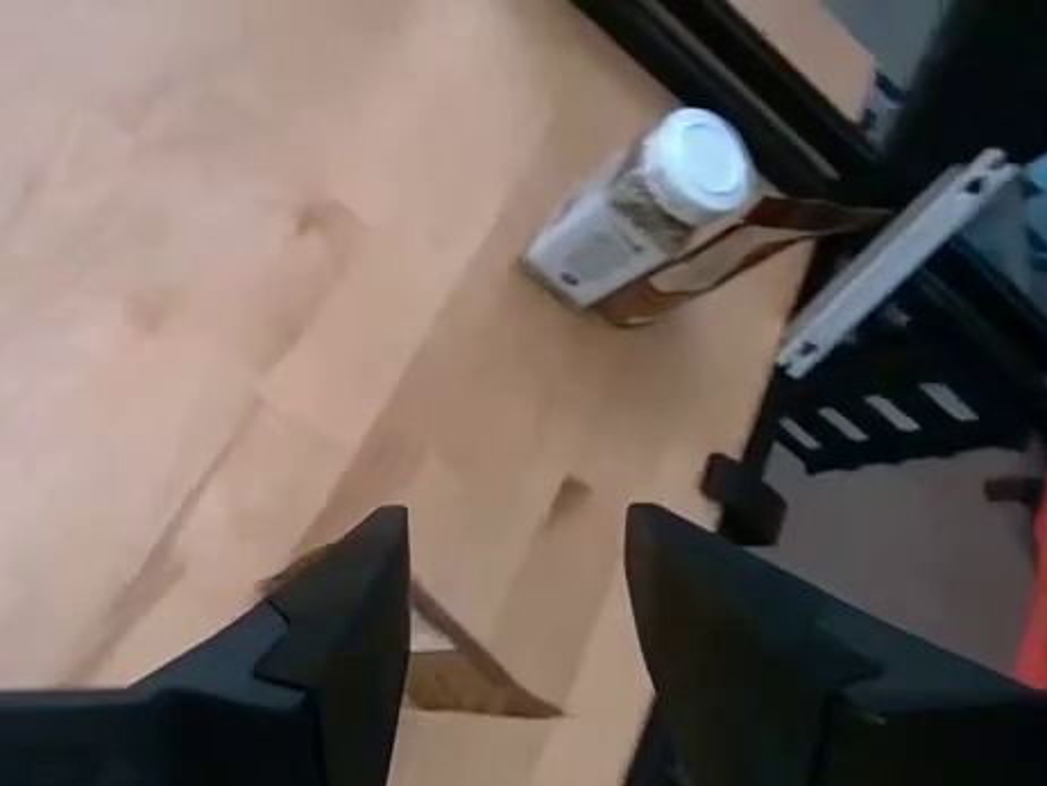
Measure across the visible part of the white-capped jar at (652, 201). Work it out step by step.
True size ≈ 10.6 cm
Edges: (545, 282), (739, 136)
Apparent size = √((739 - 545)² + (282 - 136)²) = 243 px
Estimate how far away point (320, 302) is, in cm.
32.2
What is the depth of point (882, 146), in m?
0.486
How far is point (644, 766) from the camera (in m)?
0.338
